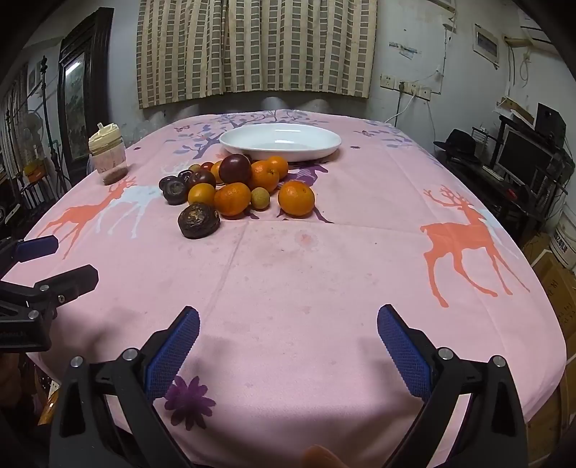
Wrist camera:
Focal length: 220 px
The spot at (x=364, y=80) appears at a camera distance of 86 cm.
Of the spot at (x=282, y=56) and the spot at (x=248, y=296), the more remote from the camera is the spot at (x=282, y=56).
Between the spot at (x=394, y=95) and the spot at (x=174, y=417), the distance is 150 cm.
The distance from the camera to the spot at (x=309, y=284) is 18 cm.
